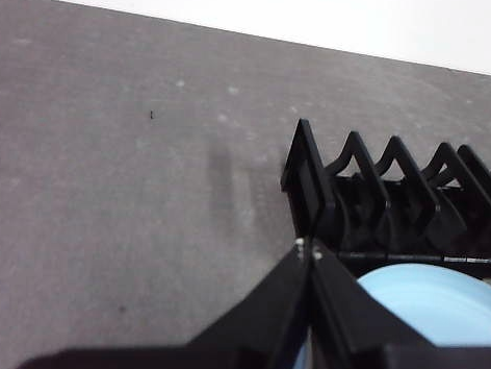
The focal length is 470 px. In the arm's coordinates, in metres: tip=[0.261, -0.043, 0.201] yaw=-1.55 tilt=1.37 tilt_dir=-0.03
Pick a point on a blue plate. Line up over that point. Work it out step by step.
Blue plate: at (441, 305)
Spot straight below the gripper: below the image
Gap right in the image ≈ 0.161 m
Gap up in the image ≈ 0.170 m
Image right, in the arm's axes = (cos(yaw), sin(yaw)) = (cos(-1.55), sin(-1.55)) = (0.021, -1.000)
Image up, in the arm's axes = (-sin(yaw), cos(yaw)) = (1.000, 0.021)
Move = gap right × image right + gap up × image up = 0.161 × (0.021, -1.000) + 0.170 × (1.000, 0.021) = (0.173, -0.157) m
Target = tip + move = (0.261, -0.043) + (0.173, -0.157) = (0.434, -0.200) m
Length of the move = √(0.173² + (-0.157)²) = 0.234 m
Lined up to begin with (within 0.02 m)? 0.234 ≥ 0.02, so no
